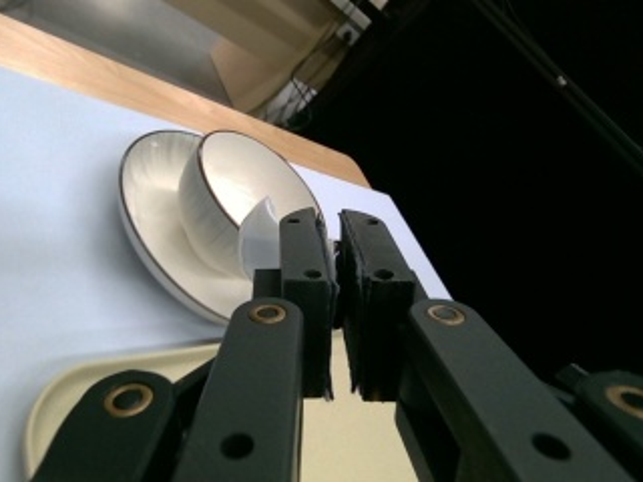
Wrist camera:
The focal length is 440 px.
Estimate depth: the surface at x=181, y=47.
=> 2063 millimetres
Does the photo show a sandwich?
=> No
